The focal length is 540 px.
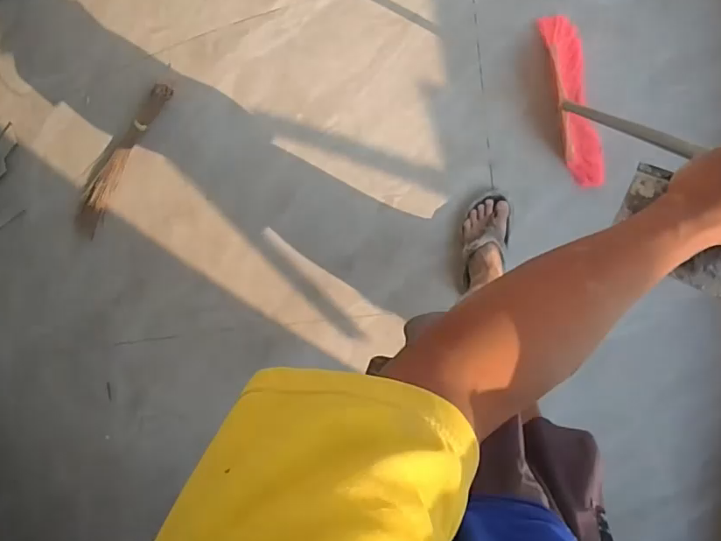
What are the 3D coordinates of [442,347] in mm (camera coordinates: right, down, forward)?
(46, 43, 296)

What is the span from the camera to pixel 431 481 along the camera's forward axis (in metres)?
0.225

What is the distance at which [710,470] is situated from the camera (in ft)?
3.871

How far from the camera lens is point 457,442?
0.817ft

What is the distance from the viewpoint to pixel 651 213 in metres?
0.333

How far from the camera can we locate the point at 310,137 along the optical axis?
1289mm

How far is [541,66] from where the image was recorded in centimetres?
108.1

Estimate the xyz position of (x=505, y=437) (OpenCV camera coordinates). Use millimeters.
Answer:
(152, 179, 540)

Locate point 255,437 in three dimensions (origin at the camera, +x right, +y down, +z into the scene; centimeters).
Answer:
(-4.7, 6.8, 22.1)

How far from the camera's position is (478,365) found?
0.292 m

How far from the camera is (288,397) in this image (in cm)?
24.5

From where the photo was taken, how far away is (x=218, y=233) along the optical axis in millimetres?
1413
